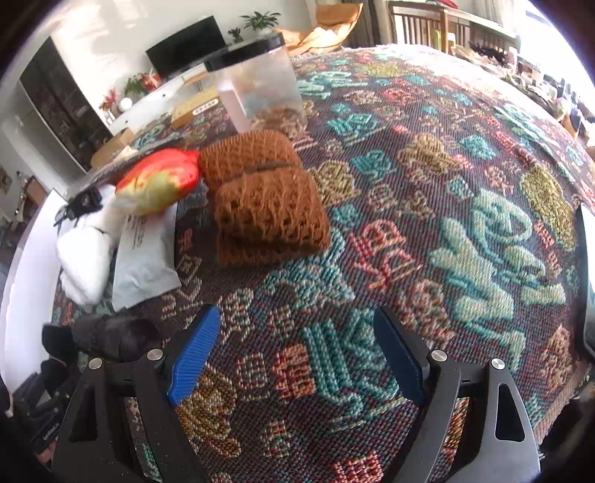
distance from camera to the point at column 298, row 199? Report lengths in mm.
roughly 132 mm
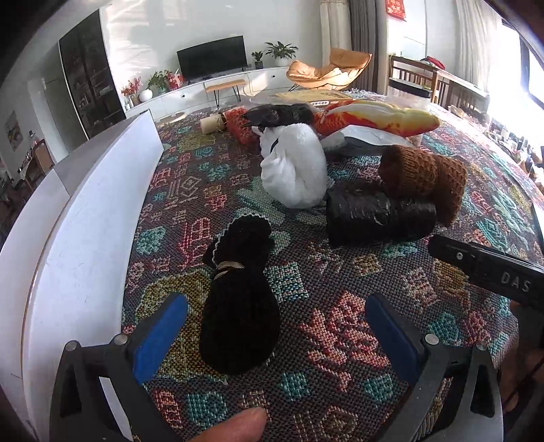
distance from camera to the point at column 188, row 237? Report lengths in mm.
roughly 210 mm
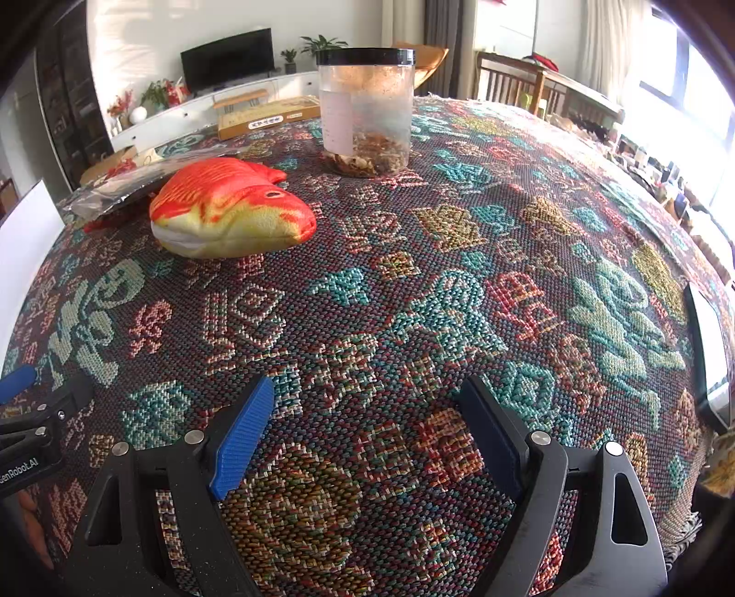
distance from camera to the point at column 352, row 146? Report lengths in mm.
roughly 213 mm
